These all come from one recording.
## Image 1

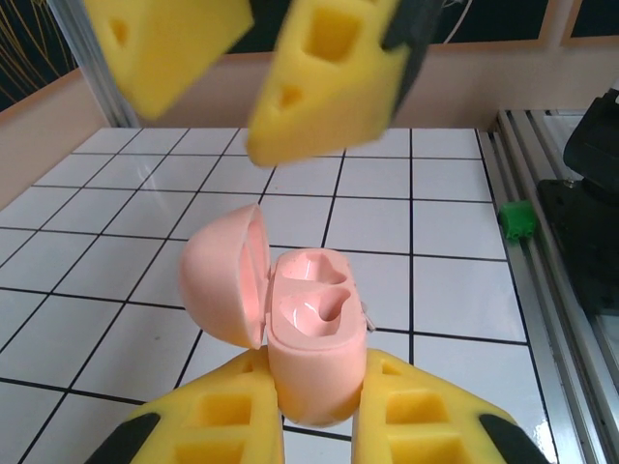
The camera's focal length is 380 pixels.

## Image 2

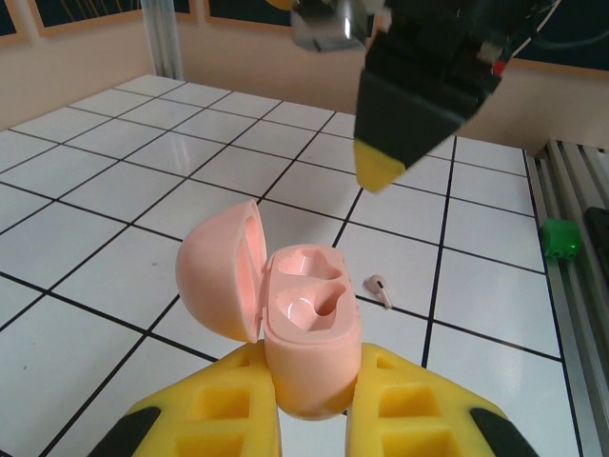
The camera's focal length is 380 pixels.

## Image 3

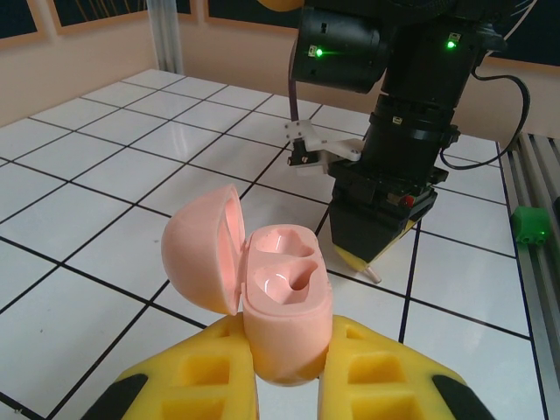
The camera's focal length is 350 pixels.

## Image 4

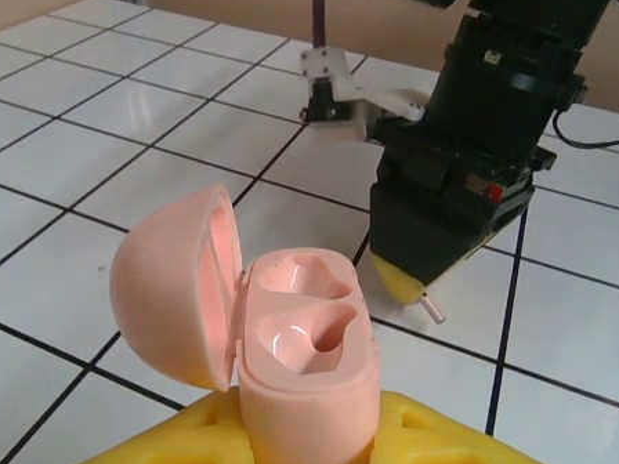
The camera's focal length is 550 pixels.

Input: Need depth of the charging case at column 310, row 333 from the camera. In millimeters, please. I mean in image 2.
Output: 72 millimetres.
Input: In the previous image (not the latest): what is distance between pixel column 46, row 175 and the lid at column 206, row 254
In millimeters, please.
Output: 450 millimetres.
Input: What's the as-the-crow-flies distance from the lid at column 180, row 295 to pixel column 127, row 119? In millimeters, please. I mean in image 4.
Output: 458 millimetres.
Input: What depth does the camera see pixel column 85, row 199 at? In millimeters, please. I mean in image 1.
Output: 573 millimetres.
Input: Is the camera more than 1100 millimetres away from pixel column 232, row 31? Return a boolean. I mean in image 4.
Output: False
